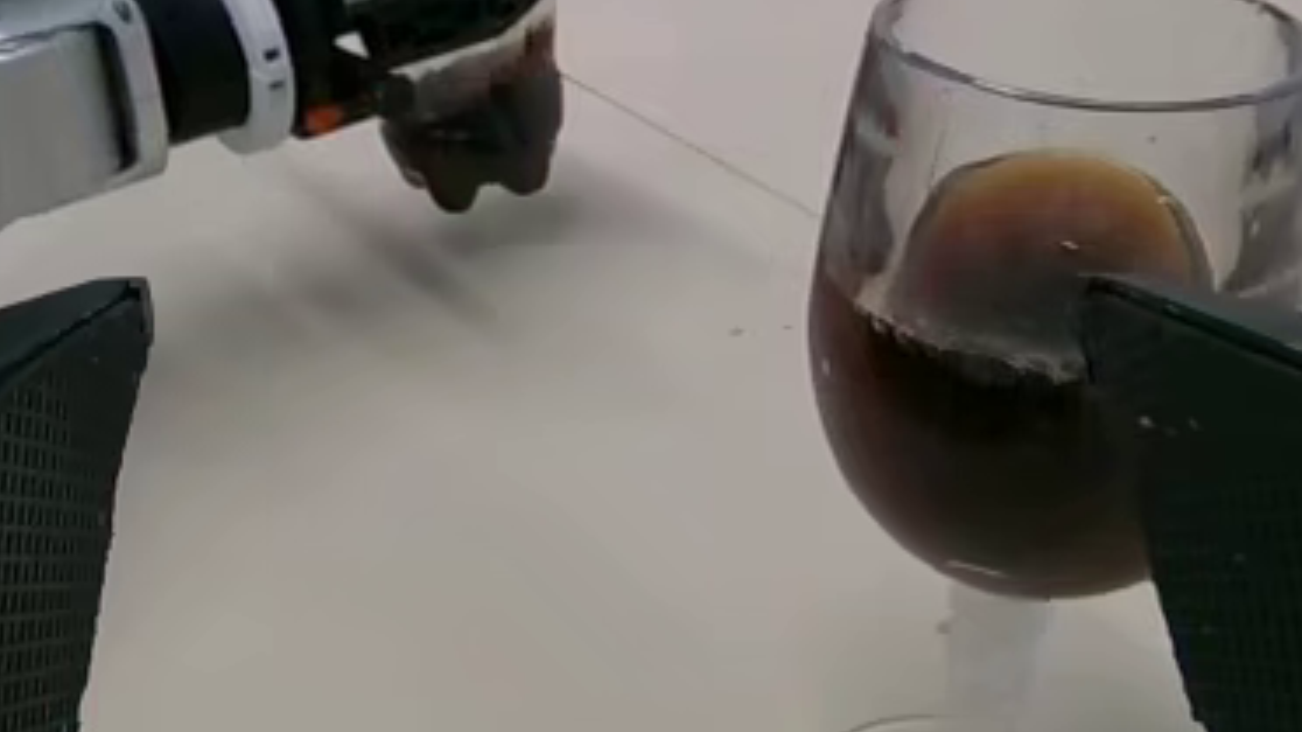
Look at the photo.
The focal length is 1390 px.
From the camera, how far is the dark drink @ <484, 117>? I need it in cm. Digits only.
45
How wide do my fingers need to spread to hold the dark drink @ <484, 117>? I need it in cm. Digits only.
6
